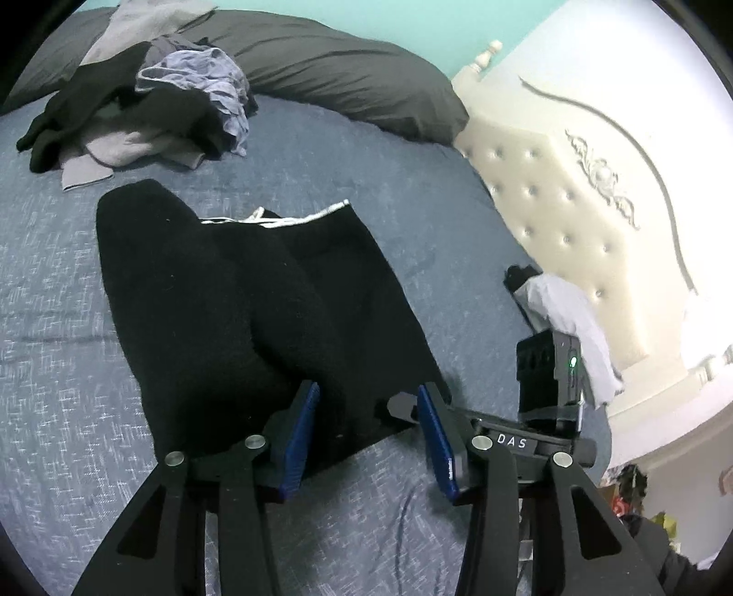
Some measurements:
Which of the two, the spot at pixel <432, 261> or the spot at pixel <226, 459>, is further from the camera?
The farther one is the spot at pixel <432, 261>.
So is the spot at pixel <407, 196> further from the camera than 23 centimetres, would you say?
Yes.
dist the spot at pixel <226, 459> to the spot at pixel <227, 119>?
Just about 42.9 centimetres.
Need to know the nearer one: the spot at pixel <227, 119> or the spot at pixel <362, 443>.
The closer one is the spot at pixel <362, 443>.
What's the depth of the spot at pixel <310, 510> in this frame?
That's 20.1 centimetres.
